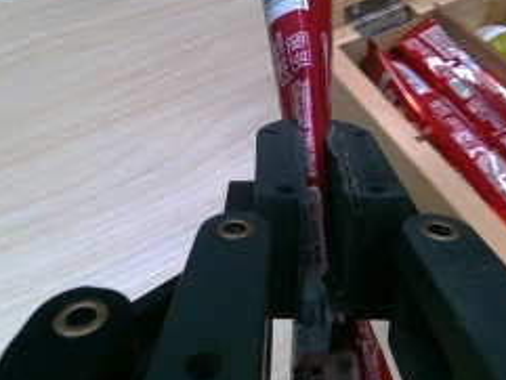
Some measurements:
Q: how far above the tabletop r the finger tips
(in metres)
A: Around 0.138 meters
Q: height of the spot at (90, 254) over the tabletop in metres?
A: Around 0.000 meters
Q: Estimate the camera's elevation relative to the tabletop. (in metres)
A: Around 0.231 meters
